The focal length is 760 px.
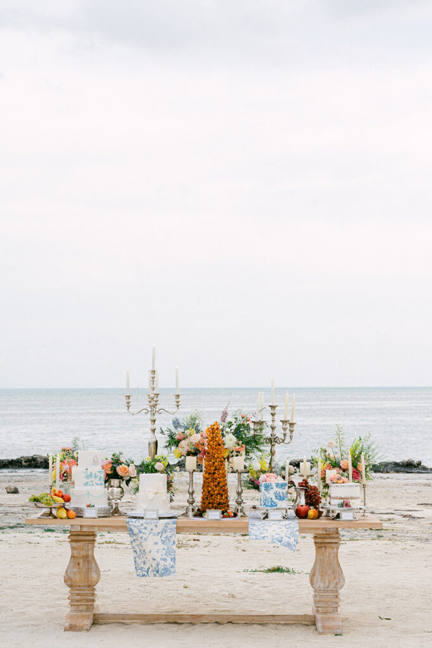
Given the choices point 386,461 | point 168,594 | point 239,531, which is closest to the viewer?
point 239,531

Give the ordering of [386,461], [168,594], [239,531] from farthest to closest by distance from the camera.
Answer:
[386,461], [168,594], [239,531]

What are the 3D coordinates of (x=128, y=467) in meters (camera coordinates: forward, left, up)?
(6.39, 0.73, -1.20)

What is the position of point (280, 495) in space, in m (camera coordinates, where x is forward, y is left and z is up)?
(6.07, -0.52, -1.36)

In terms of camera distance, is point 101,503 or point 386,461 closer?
point 101,503

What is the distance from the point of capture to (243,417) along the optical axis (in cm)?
638

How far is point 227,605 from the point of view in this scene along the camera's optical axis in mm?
7137

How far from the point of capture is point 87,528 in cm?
602

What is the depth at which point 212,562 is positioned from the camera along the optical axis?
9.35m

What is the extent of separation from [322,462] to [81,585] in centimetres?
223

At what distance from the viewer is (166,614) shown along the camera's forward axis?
21.5 feet

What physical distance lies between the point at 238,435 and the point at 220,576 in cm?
287

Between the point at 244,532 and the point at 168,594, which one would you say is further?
the point at 168,594

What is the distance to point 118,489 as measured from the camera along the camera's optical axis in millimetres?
6383

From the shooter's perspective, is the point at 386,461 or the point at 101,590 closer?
the point at 101,590

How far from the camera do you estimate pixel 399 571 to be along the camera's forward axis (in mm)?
8898

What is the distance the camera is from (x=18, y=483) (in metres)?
20.6

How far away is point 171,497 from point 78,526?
0.82 m

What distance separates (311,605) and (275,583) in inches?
42.3

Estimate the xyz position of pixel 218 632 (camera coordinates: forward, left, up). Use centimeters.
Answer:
(621, -2, -251)

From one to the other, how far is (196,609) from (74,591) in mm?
1269

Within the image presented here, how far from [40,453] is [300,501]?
31002 millimetres

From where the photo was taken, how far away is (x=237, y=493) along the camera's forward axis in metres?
6.34
